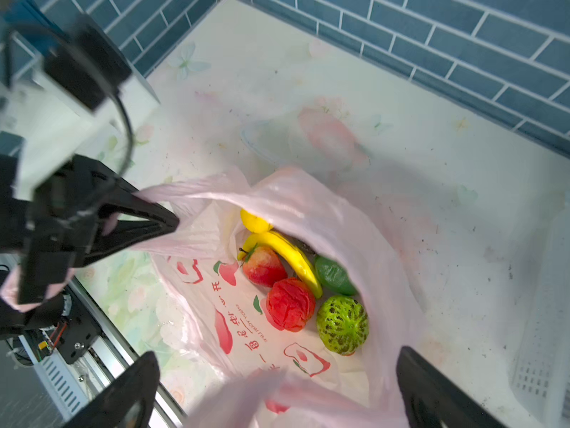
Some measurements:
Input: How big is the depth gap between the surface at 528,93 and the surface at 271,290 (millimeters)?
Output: 93 mm.
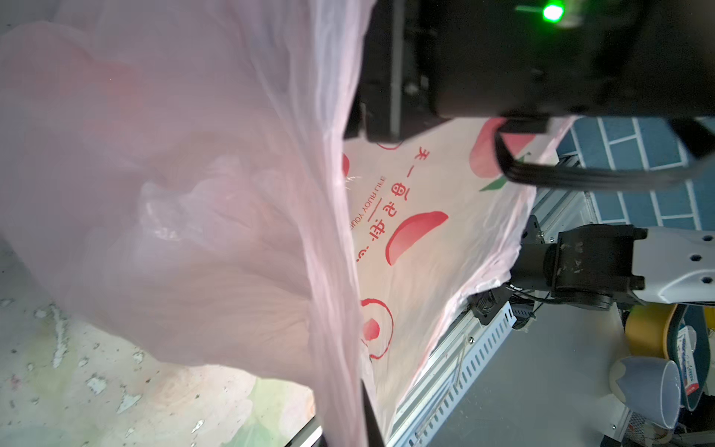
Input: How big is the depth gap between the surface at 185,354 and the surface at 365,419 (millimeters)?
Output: 138 mm.
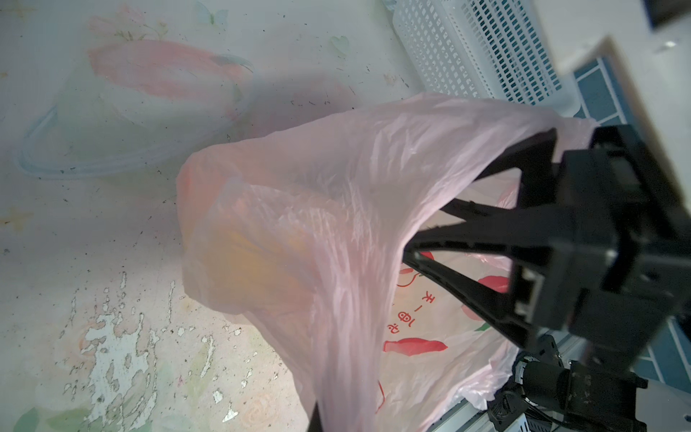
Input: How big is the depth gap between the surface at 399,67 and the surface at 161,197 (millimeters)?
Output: 164 mm.
